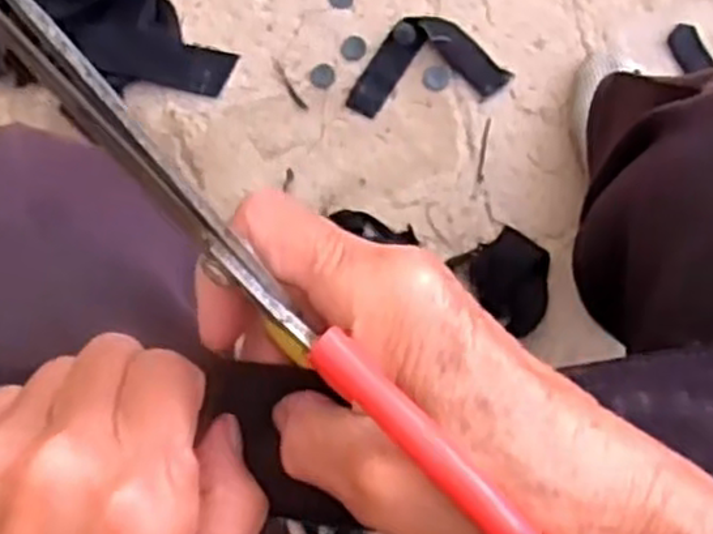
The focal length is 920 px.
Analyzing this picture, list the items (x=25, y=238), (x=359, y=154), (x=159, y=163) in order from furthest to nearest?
1. (x=359, y=154)
2. (x=25, y=238)
3. (x=159, y=163)

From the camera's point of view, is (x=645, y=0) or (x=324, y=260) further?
(x=645, y=0)

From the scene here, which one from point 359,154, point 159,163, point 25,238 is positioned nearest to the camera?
point 159,163

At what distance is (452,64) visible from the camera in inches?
30.85

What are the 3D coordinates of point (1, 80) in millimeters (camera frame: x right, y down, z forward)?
(-301, -159, 785)

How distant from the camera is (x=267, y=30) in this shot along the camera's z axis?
79.2 cm

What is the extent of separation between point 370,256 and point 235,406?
7.6 cm

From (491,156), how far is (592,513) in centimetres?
57.5

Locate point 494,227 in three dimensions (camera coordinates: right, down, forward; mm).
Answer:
(115, -33, 765)

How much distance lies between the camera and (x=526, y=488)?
22.1cm

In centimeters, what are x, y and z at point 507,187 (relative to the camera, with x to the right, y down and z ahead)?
(12.7, -6.7, 77.0)

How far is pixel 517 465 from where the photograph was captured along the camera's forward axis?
0.730ft

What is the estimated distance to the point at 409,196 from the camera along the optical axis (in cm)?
77.1

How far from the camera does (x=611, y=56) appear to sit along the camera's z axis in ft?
2.509

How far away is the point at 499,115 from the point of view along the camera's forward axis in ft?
2.558

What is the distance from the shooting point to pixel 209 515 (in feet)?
0.817

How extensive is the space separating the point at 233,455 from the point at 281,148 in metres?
0.536

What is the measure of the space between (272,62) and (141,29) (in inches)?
4.53

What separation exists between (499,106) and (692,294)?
496 mm

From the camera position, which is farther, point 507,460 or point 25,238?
point 25,238

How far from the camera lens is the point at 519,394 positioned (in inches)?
9.02

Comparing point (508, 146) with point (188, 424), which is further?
point (508, 146)

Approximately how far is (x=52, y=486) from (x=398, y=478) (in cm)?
8.0
